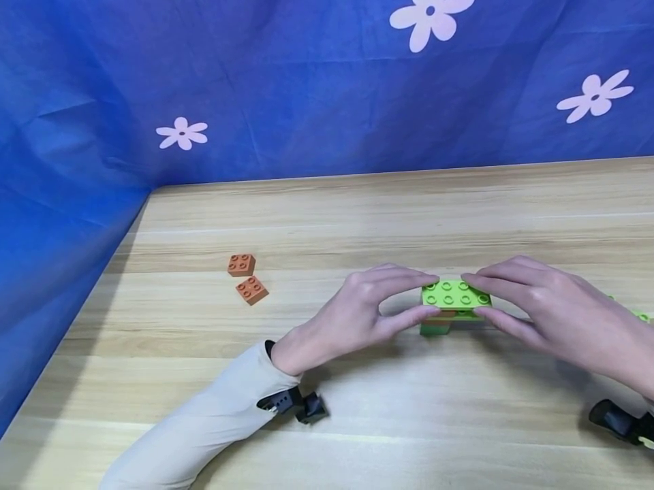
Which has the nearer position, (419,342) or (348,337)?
(348,337)

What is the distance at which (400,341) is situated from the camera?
38.9 cm

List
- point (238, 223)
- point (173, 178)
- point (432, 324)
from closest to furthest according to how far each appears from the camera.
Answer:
point (432, 324)
point (238, 223)
point (173, 178)

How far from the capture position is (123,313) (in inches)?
18.97

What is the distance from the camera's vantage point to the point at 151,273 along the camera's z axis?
0.514 meters

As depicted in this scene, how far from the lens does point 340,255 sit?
483 mm

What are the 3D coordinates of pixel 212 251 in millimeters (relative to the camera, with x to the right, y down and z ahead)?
(-183, 11, 525)

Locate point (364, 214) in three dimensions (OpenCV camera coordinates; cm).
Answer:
(6.1, -5.5, 51.9)

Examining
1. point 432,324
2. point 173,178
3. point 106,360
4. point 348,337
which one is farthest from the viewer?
point 173,178

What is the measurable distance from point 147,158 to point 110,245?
173 mm

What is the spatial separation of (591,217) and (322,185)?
1.381ft

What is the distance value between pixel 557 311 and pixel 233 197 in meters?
0.512

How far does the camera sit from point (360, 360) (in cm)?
38.6

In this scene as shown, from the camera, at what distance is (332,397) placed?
36.3 centimetres

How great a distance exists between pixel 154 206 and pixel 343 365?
470 mm

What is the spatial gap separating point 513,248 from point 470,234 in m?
0.061

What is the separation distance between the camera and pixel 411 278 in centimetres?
30.3

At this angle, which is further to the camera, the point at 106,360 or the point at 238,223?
the point at 238,223

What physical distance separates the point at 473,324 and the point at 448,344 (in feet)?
0.138

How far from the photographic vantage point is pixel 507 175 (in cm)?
52.2

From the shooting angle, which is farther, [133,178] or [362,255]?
[133,178]

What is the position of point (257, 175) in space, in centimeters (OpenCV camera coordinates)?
(-12.8, -14.3, 60.2)

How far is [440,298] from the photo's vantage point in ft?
1.010
